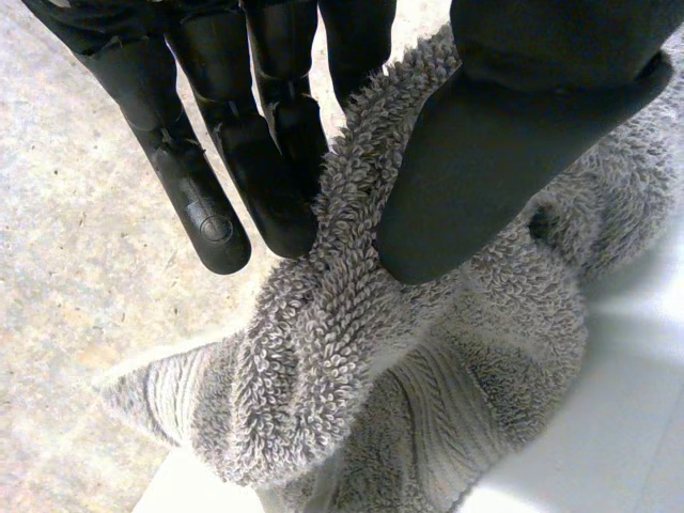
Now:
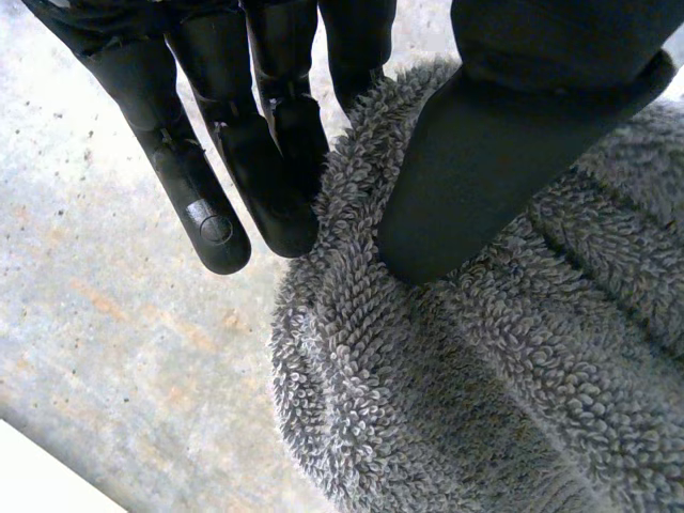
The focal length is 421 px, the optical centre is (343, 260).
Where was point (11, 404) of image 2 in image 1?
out of view
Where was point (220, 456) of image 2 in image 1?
out of view
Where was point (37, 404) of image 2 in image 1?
out of view
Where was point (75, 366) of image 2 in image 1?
out of view
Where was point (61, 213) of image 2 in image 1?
out of view
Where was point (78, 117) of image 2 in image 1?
out of view
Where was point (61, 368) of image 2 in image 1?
out of view
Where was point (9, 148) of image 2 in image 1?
out of view
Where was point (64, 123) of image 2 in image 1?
out of view
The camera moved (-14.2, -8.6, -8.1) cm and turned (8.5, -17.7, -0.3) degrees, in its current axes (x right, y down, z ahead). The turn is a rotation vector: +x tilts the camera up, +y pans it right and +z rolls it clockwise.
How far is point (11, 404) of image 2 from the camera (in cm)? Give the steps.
In image 1: out of view, so can't triangulate
Depth ≈ 63.9 cm
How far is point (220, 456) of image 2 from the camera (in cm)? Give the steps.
In image 1: out of view, so can't triangulate
Depth ≈ 65.3 cm
